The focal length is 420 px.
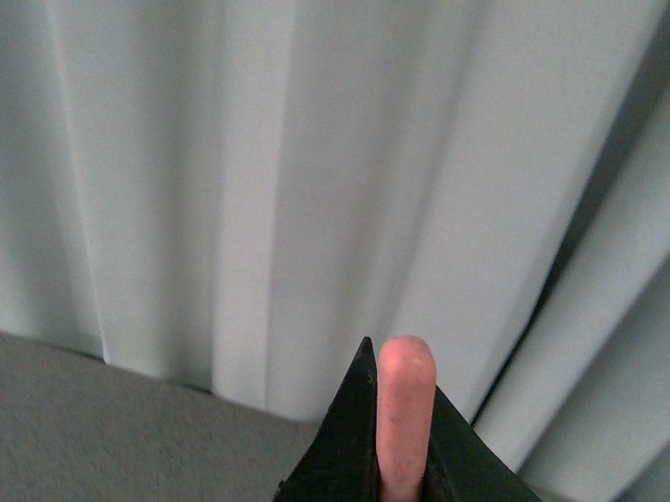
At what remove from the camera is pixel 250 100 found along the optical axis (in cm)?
32.7

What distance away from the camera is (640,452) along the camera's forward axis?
16.08 inches

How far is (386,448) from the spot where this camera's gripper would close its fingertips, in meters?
0.035

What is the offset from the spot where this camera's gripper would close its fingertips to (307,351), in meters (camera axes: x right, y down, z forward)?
(-0.038, 0.079, 0.341)

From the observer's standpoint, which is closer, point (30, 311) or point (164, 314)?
point (164, 314)

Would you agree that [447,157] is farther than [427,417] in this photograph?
Yes

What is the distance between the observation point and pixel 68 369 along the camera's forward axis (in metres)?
0.528

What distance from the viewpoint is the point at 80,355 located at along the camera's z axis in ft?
1.827

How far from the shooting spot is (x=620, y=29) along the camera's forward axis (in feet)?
0.855

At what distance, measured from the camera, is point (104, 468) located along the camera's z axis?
431 millimetres

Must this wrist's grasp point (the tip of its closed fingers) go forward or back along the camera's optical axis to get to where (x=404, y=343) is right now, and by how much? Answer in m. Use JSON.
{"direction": "back", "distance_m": 0.033}

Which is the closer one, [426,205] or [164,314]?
[426,205]

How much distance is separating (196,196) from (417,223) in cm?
21.0

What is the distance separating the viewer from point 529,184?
307 mm

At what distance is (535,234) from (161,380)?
1.533 feet

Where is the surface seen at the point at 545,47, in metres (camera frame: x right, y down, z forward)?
(0.139, -0.138, 0.272)

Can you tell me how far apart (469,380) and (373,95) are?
275mm

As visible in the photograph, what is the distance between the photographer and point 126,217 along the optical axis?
40.2 cm

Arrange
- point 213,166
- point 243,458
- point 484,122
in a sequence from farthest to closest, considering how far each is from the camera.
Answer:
point 243,458
point 213,166
point 484,122

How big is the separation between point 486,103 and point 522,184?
0.065 meters

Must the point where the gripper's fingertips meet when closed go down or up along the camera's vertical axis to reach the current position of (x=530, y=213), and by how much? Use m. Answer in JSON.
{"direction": "up", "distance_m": 0.054}

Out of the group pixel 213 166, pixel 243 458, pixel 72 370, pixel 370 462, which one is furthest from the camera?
pixel 72 370

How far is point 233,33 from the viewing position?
307 mm

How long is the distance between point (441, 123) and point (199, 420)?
16.67 inches

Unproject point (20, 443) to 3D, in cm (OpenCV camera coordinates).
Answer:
(-33.5, 20.0, 44.0)

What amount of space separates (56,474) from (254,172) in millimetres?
370

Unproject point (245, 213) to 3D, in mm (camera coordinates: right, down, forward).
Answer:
(-82, -38, 379)
